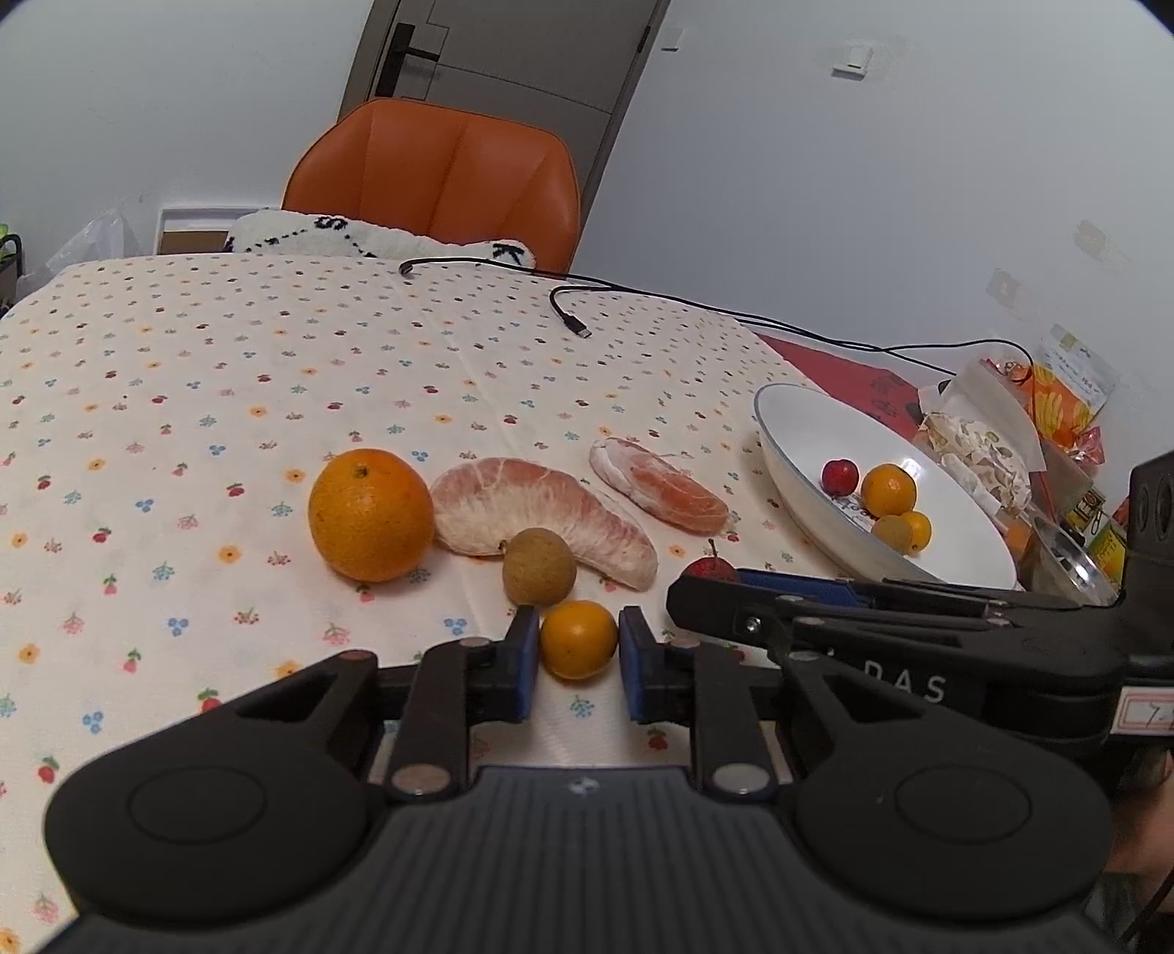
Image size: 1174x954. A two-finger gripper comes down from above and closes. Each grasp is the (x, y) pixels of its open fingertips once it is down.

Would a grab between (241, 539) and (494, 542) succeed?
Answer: Yes

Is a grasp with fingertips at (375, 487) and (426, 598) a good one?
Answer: Yes

